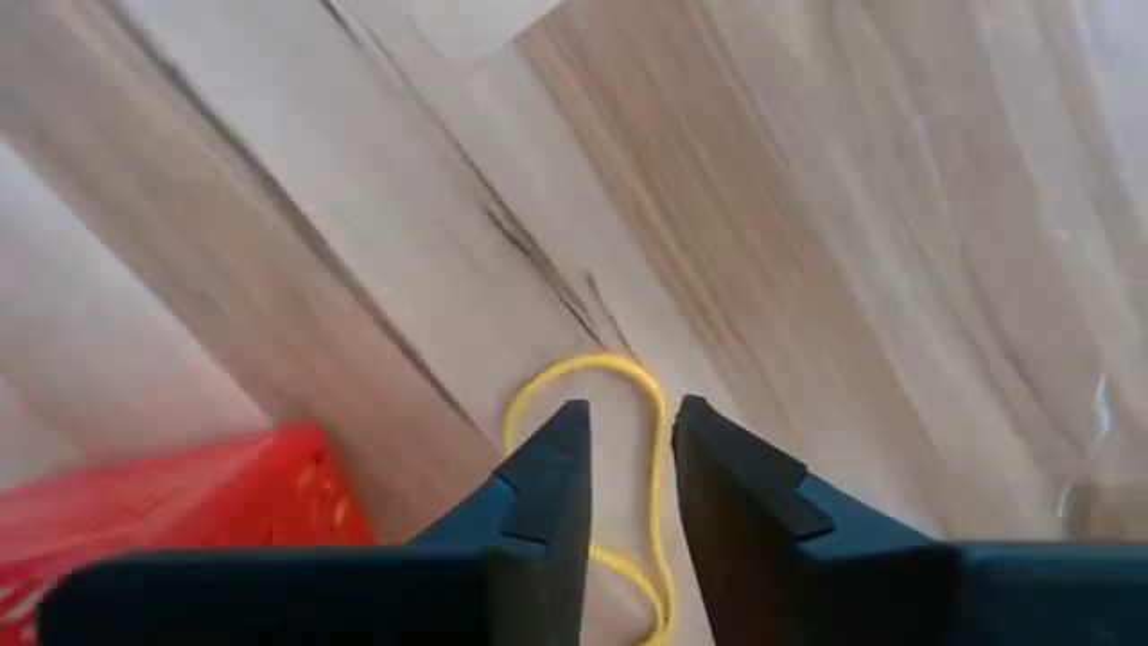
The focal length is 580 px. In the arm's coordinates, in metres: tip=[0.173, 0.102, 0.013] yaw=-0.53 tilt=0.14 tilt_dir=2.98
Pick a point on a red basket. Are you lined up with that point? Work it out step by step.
Red basket: at (162, 494)
Spot straight below the gripper: (646, 370)
Error right in the image: about -0.091 m
Error up in the image: about -0.014 m
Image right, in the arm's axes = (cos(yaw), sin(yaw)) = (cos(-0.53), sin(-0.53)) = (0.863, -0.506)
Image up, in the arm's axes = (-sin(yaw), cos(yaw)) = (0.506, 0.863)
Move = error right * image right + error up * image up = -0.091 * (0.863, -0.506) + (-0.014) * (0.506, 0.863) = (-0.086, 0.034) m
New position = tip + move = (0.173, 0.102) + (-0.086, 0.034) = (0.087, 0.136) m
Distance to move = sqrt((-0.086)^2 + 0.034^2) = 0.092 m
Lined up (within 0.02 m)? 0.092 >= 0.02, so no
